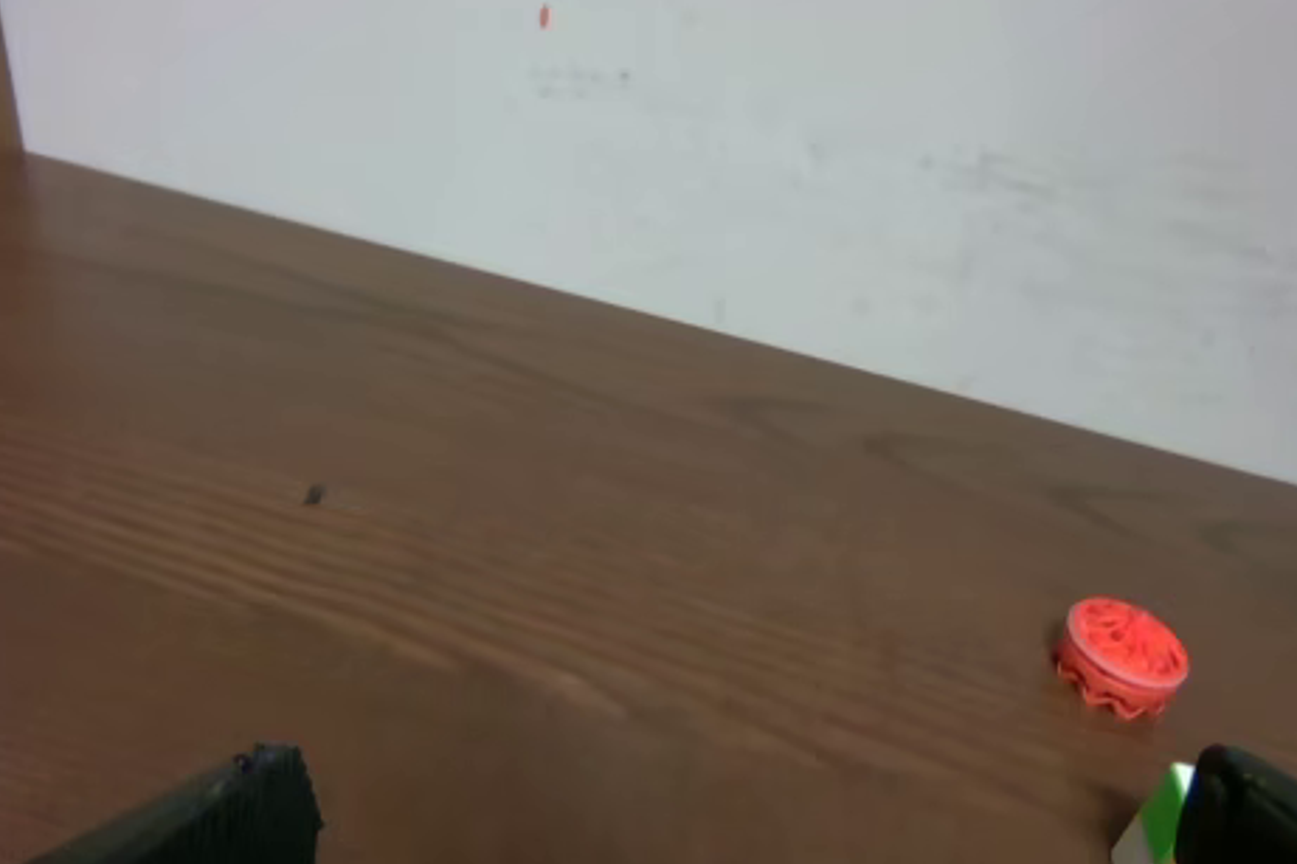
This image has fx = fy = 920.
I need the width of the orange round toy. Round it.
0.05 metres
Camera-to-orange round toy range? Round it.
0.38 metres
